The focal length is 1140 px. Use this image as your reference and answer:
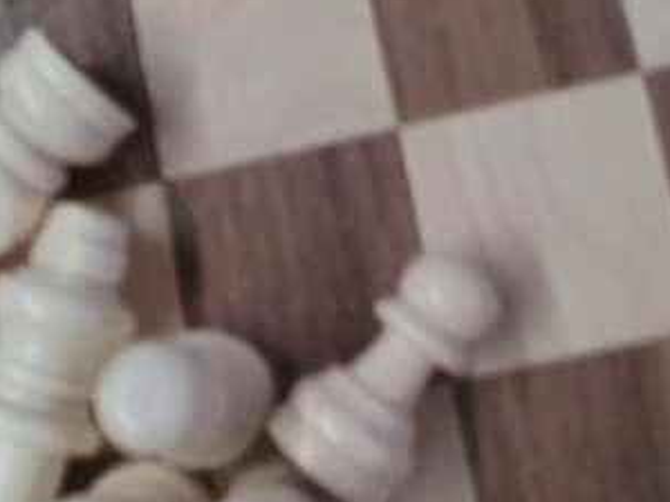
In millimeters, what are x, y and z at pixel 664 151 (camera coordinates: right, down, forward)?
(38, -12, 130)

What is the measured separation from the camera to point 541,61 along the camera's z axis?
0.439ft

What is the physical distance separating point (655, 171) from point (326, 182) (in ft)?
0.127

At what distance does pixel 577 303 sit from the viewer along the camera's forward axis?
130 millimetres

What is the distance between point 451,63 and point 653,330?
0.039 metres

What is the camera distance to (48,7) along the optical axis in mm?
145

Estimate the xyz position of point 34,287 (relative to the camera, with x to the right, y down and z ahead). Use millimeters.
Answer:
(-33, 4, 123)

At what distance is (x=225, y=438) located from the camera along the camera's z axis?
0.384ft

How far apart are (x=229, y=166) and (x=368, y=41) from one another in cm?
2.3

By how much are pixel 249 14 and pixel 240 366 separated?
1.80 inches

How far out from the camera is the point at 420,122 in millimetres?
135

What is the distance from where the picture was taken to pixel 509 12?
0.135 meters

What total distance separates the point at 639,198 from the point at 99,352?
0.064m

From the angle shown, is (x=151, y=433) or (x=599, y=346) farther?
(x=599, y=346)

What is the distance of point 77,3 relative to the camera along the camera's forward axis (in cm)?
14.4

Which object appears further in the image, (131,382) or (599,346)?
(599,346)

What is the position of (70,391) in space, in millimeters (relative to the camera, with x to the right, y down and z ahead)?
(-29, 16, 125)

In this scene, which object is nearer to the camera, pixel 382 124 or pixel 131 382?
pixel 131 382

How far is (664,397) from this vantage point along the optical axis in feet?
0.416

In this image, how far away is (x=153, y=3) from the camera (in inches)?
5.61

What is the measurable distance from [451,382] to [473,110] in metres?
0.032
